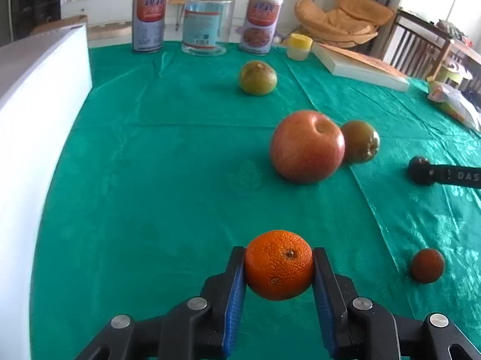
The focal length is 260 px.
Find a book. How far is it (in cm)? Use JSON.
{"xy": [344, 64], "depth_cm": 46.2}
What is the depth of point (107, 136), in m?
0.229
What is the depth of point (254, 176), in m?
0.238
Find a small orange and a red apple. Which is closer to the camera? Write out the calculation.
Small orange: pixel (279, 258), depth ≈ 10.2 cm
Red apple: pixel (306, 142), depth ≈ 20.9 cm
Compare the depths: 10.2 < 20.9
Closer: small orange
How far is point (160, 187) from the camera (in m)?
0.205
